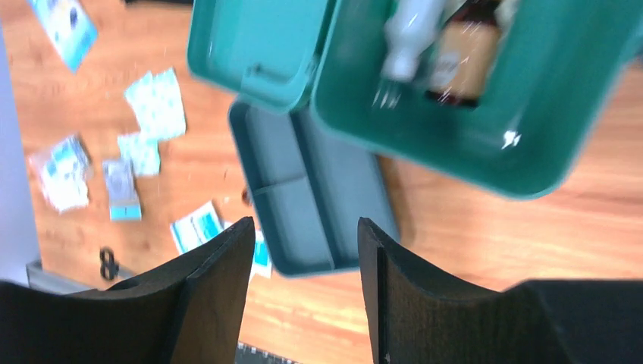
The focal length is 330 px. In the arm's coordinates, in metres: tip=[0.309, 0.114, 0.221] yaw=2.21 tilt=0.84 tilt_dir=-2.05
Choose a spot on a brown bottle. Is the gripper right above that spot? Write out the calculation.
Brown bottle: at (472, 33)
Spot straight below the gripper: (400, 176)
Error right in the picture ≈ 0.061 m
Error up in the picture ≈ 0.115 m
Picture right, in the arm's axes = (cos(yaw), sin(yaw)) = (cos(2.21), sin(2.21)) = (-0.597, 0.803)
Picture up, in the arm's axes = (-sin(yaw), cos(yaw)) = (-0.803, -0.597)
Move = error right × picture right + error up × picture up = 0.061 × (-0.597, 0.803) + 0.115 × (-0.803, -0.597) = (-0.129, -0.020) m
New position = tip + move = (0.309, 0.114) + (-0.129, -0.020) = (0.180, 0.094) m
Length of the move = √((-0.129)² + (-0.020)²) = 0.131 m
Lined up (within 0.02 m)? 0.131 ≥ 0.02, so no
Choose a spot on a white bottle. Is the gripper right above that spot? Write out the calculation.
White bottle: at (412, 26)
Spot straight below the gripper: (400, 176)
Error right in the picture ≈ 0.016 m
Error up in the picture ≈ 0.127 m
Picture right, in the arm's axes = (cos(yaw), sin(yaw)) = (cos(2.21), sin(2.21)) = (-0.597, 0.803)
Picture up, in the arm's axes = (-sin(yaw), cos(yaw)) = (-0.803, -0.597)
Move = error right × picture right + error up × picture up = 0.016 × (-0.597, 0.803) + 0.127 × (-0.803, -0.597) = (-0.112, -0.063) m
New position = tip + move = (0.309, 0.114) + (-0.112, -0.063) = (0.197, 0.051) m
Length of the move = √((-0.112)² + (-0.063)²) = 0.129 m
Lined up (within 0.02 m)? 0.129 ≥ 0.02, so no
